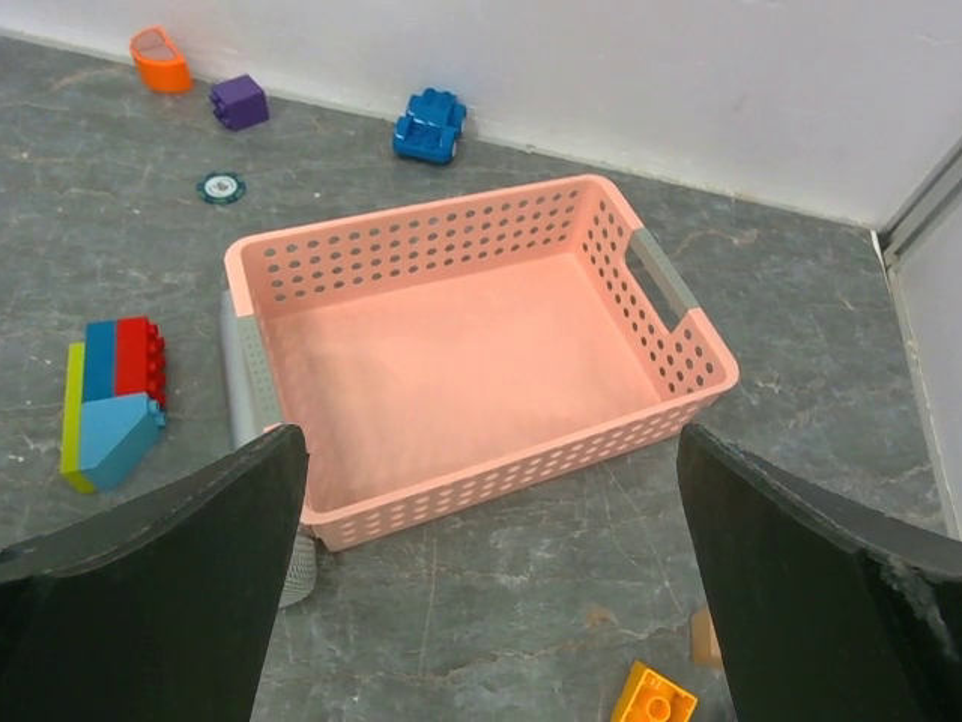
> From this vantage point, how far off is the pink plastic basket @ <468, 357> in centimetres?
50.1
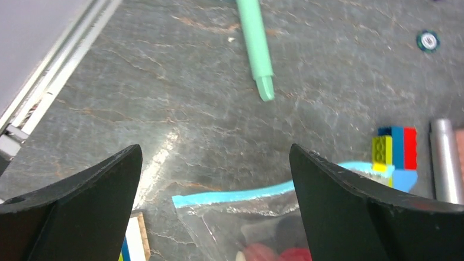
> From this vantage point, how far off is the silver tube @ <449, 188> in centimetres?
38.1
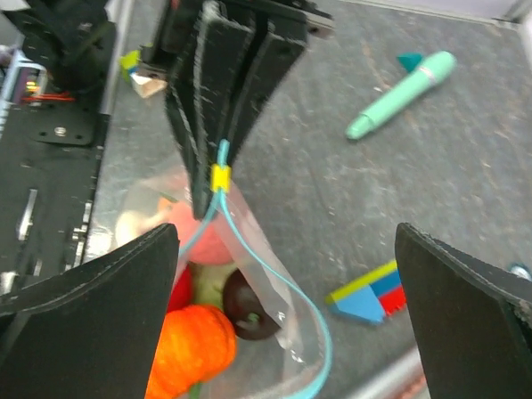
> From this vantage point, how far off is the orange toy pumpkin @ <196, 349> in centimetres?
29.5
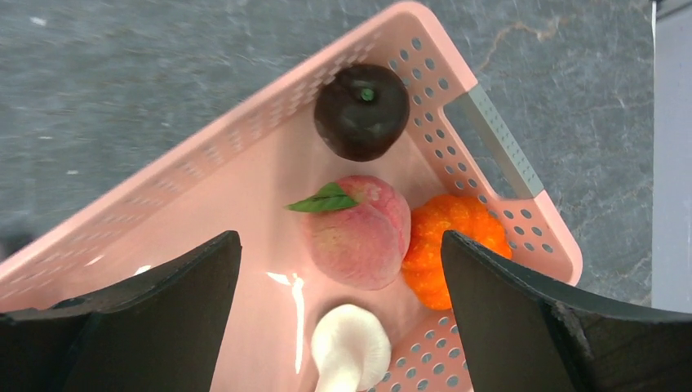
> From this vantage point, how far off is the pink basket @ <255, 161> in centimetres?
25.4
